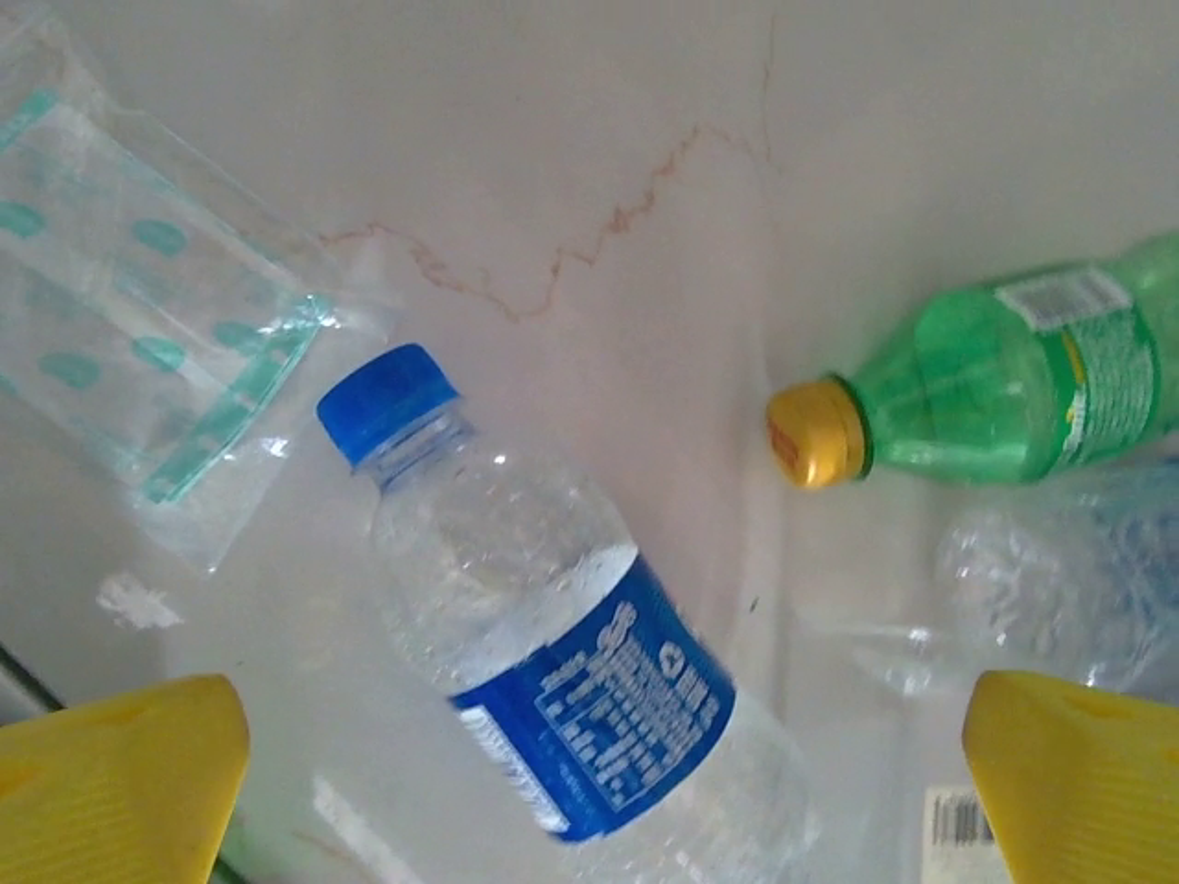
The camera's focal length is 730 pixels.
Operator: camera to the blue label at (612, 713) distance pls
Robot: The depth is 14.8 cm.
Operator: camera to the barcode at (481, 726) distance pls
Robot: The depth is 15.3 cm.
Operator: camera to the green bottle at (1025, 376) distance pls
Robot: The depth is 18.4 cm.
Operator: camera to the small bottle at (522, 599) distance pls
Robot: The depth is 14.9 cm.
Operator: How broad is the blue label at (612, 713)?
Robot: Just about 5.0 cm.
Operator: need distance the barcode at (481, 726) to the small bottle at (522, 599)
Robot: Around 2.9 cm, point to point.
